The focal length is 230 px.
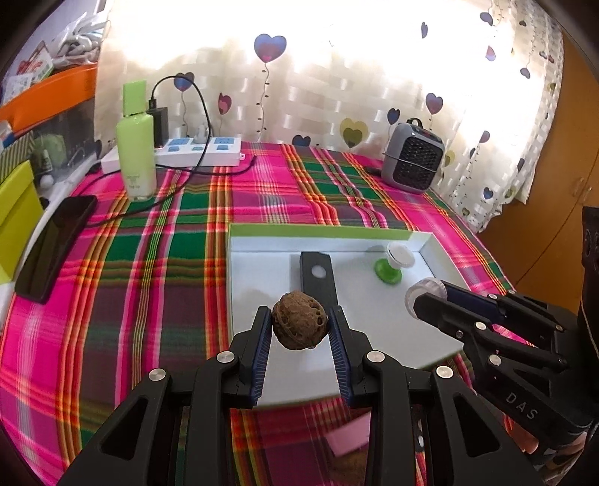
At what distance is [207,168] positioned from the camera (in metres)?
0.320

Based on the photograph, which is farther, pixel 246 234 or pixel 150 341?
pixel 246 234

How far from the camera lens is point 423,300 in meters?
0.128

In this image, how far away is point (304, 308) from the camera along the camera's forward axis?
109mm

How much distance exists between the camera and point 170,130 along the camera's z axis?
39.2 cm

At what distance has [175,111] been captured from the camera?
367 millimetres

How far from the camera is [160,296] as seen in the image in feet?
0.544

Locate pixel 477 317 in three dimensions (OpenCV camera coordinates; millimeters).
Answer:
(101, 36, 98)

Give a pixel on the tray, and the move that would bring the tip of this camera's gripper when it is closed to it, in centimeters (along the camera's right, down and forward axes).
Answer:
(427, 239), offset (16.4, -5.4, 13.1)

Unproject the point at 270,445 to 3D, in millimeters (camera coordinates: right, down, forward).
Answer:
(-19, 123, 109)

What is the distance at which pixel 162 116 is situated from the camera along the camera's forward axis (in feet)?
0.878

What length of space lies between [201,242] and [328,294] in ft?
0.437

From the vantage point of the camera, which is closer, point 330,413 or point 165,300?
point 330,413

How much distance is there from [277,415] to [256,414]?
0.014 metres

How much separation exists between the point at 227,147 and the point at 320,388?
1.125 ft

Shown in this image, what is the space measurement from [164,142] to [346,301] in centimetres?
37.1

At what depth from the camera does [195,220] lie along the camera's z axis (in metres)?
0.234

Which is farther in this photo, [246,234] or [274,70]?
[274,70]
